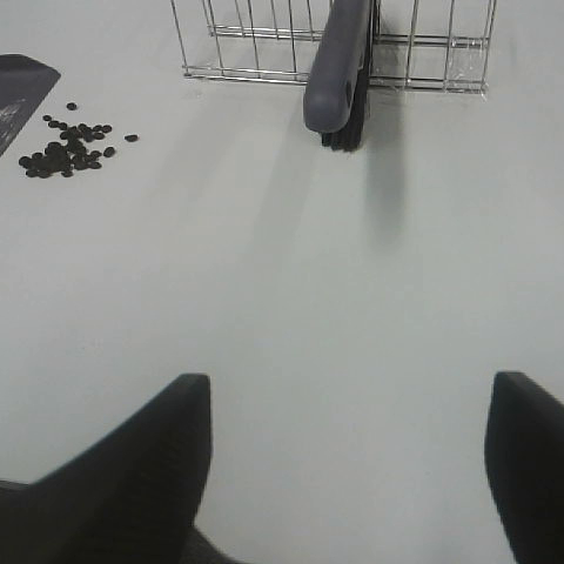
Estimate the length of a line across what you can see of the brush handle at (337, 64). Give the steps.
Real size ≈ 2.8 cm
Edges: (314, 58), (359, 70)
Size in pixels = √((359 - 314)² + (70 - 58)²) = 47 px
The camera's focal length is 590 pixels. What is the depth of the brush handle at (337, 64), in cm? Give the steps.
Distance = focal length · real size / size in pixels = 590 · 2.8 / 47 = 35.1 cm
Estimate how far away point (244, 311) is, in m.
0.410
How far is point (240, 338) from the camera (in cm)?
39.6
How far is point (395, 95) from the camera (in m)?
0.568
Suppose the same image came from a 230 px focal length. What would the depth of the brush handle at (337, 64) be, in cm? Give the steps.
Distance = focal length · real size / size in pixels = 230 · 2.8 / 47 = 13.7 cm
